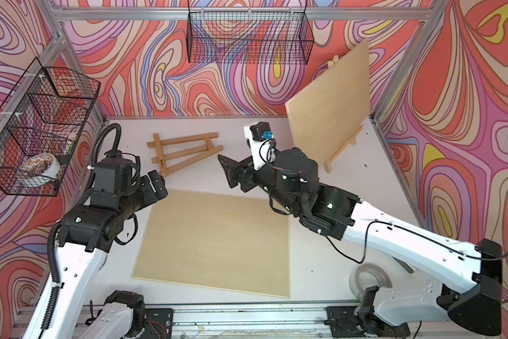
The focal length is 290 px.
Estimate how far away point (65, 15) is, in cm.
90.1
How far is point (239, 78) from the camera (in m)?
1.130
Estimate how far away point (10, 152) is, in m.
0.706
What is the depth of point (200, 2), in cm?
91.1
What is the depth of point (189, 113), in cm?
125.8
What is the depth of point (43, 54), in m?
0.873
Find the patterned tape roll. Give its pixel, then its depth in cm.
(48, 164), 72.8 cm
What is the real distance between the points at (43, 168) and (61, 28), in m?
0.485
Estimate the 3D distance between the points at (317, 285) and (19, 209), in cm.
85.0
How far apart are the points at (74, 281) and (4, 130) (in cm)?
45.6
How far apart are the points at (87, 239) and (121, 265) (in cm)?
45.4
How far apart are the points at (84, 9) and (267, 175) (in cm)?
78.7
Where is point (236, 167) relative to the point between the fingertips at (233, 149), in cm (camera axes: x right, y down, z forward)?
0.5, 3.5, -9.2
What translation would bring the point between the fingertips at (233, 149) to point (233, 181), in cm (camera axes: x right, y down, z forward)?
-0.2, 6.5, -7.6
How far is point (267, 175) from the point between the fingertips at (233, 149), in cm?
13.2
